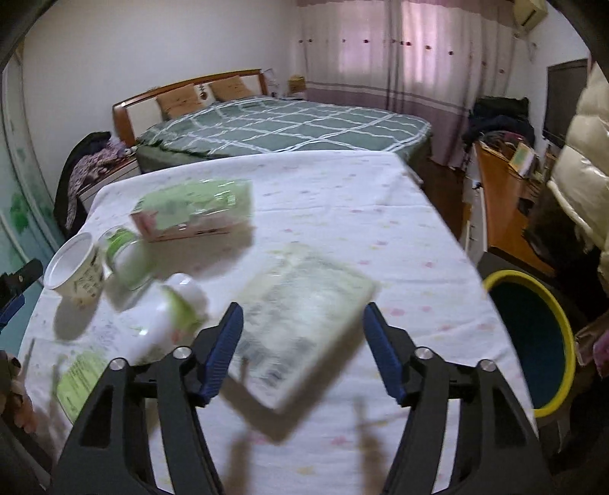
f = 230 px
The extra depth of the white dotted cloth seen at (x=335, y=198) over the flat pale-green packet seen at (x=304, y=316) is 0.5 feet.
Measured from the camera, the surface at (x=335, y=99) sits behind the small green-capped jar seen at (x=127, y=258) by 8.3 feet.
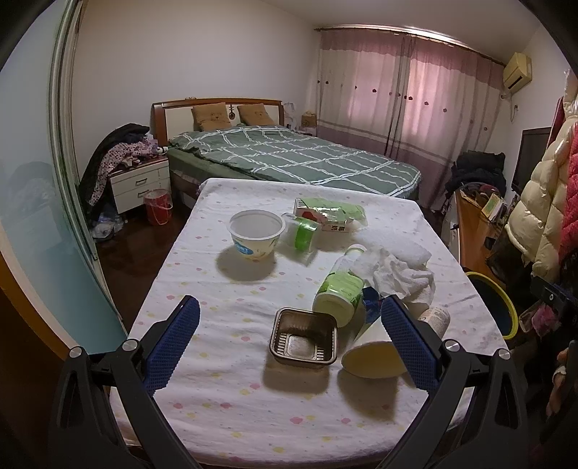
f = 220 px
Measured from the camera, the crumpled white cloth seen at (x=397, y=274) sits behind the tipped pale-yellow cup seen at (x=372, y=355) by 0.3 feet.
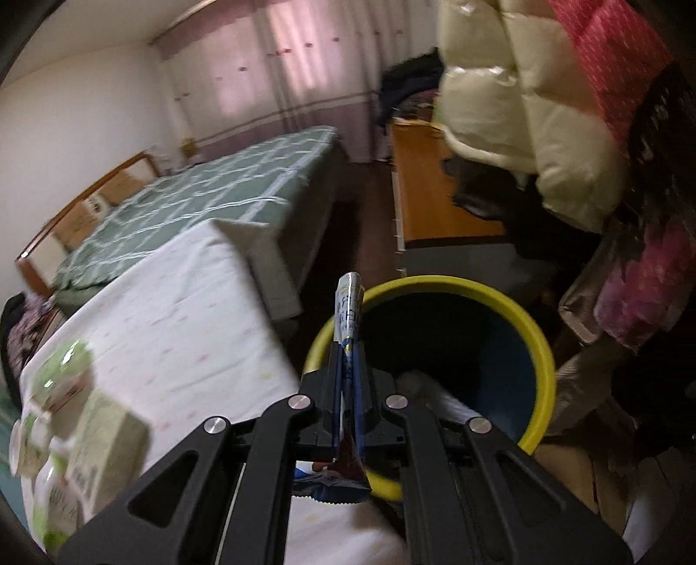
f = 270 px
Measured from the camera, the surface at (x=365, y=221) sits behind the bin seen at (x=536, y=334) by 5.5 feet.
